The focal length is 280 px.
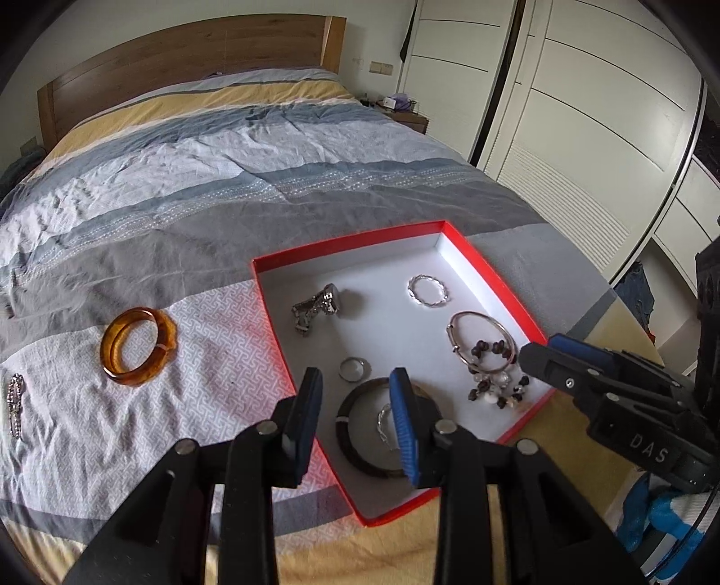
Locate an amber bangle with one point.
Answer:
(137, 345)

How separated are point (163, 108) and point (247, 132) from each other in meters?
0.625

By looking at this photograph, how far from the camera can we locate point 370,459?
0.162m

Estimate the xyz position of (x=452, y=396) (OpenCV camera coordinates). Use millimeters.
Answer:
(76, 73, 200)

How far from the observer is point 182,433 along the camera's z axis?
15.1 cm

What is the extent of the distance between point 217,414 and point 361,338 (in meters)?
0.127

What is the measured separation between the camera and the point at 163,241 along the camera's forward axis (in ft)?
0.868

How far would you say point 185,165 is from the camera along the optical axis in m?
0.411

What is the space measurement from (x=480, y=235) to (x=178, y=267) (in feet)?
1.238

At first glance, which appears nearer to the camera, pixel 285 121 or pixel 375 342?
pixel 375 342

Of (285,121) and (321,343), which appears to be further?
(285,121)

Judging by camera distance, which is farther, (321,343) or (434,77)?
(434,77)

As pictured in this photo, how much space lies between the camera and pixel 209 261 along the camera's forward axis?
9.95 inches

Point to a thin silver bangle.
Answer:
(482, 335)

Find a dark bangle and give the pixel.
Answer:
(360,432)

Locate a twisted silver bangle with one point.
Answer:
(428, 291)

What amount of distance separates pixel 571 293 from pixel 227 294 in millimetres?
431

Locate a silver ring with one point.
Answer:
(354, 368)

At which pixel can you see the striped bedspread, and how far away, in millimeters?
(203, 180), 372 millimeters

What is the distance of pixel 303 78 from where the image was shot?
0.949 metres

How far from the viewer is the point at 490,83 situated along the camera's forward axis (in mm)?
917

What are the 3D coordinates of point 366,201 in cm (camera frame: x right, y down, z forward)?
(1.4, -13.9, 36.3)

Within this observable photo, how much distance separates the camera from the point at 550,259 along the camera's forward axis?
0.352m
